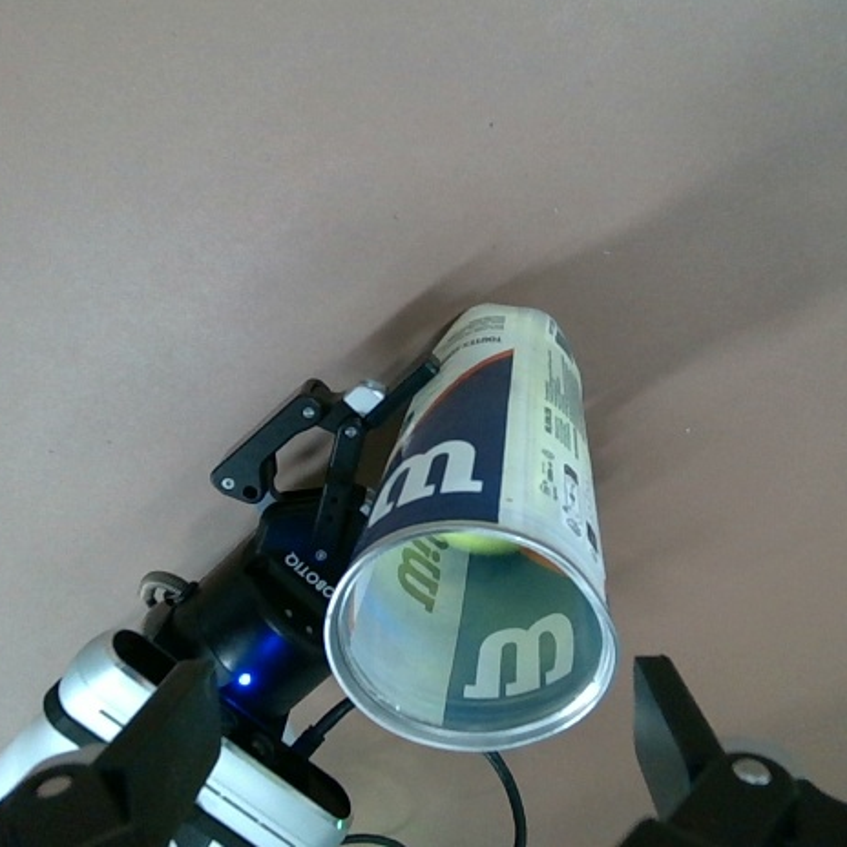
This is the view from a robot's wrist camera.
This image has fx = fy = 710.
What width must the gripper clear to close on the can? 74 millimeters, roughly.
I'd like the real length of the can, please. Maybe 137 millimeters.
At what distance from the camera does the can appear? 240 millimeters.
